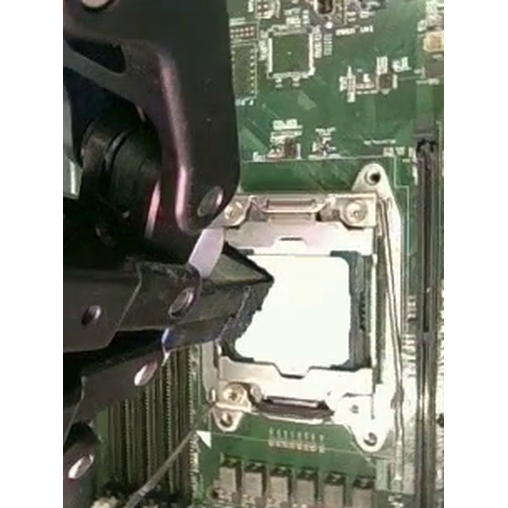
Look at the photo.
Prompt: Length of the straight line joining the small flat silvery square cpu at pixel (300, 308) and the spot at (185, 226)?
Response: ~134 millimeters

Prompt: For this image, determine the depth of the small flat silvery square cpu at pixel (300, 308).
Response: ~243 millimeters

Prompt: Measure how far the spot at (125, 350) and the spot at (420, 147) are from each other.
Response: ~146 millimeters

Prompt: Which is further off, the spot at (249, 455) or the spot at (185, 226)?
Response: the spot at (249, 455)

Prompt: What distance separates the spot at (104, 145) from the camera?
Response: ~109 millimeters

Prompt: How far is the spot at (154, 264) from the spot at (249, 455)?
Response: ~169 millimeters

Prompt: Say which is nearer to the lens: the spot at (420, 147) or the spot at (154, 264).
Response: the spot at (154, 264)

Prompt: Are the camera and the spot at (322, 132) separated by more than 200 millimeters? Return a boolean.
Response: true

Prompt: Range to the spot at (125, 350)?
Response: ~122 millimeters

